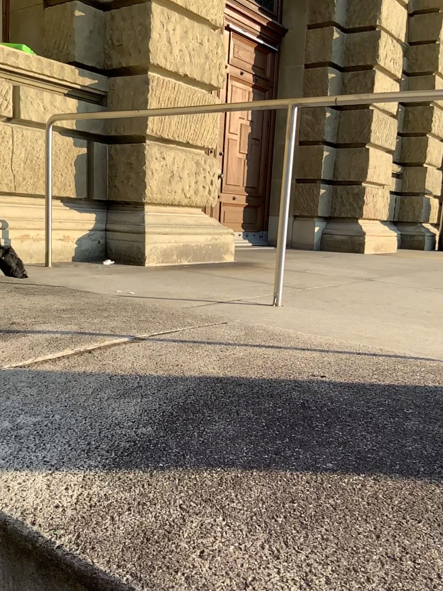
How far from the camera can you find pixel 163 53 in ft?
15.1

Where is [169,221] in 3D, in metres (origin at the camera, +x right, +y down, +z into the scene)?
(-0.42, -0.60, 4.68)

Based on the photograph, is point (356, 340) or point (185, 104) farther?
point (185, 104)

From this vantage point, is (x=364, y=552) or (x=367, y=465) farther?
(x=367, y=465)

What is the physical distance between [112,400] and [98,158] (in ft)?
12.6

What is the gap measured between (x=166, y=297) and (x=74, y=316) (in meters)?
0.77

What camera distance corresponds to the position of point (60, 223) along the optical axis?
4361mm

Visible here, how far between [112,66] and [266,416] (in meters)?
4.17

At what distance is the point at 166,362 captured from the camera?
153 centimetres

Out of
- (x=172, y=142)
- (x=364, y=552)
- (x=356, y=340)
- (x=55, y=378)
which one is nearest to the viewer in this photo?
(x=364, y=552)

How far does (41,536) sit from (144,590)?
18 cm

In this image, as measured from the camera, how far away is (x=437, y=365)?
5.75 feet

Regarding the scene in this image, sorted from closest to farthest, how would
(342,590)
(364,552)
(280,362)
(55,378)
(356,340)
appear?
(342,590) → (364,552) → (55,378) → (280,362) → (356,340)

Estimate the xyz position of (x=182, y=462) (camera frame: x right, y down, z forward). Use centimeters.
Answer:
(-6, 28, 95)

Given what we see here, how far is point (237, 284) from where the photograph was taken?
3.75m

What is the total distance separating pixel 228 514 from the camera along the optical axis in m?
0.80

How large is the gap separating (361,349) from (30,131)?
319cm

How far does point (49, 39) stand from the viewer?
4.63 metres

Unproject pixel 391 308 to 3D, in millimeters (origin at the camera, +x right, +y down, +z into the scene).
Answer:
(925, 70, 3129)

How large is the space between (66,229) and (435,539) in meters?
4.00

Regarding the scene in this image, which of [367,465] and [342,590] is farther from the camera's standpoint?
[367,465]

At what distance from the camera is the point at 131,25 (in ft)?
14.9

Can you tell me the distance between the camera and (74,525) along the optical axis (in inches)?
29.9
